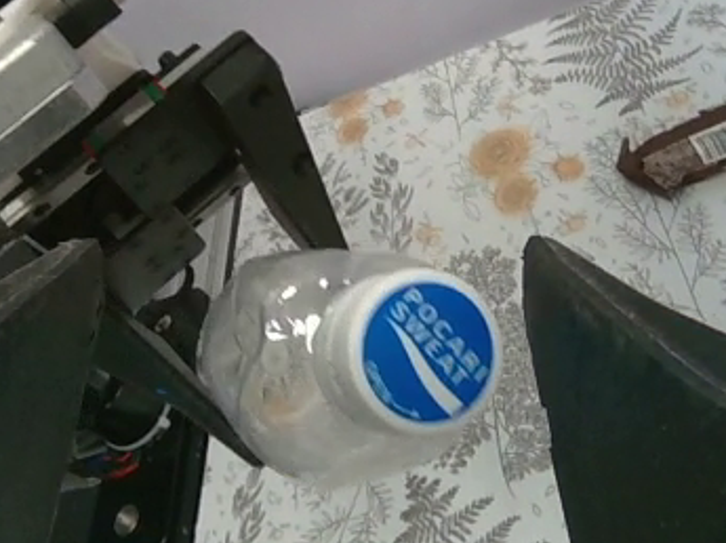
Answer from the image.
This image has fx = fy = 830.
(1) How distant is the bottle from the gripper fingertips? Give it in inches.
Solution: 1.1 inches
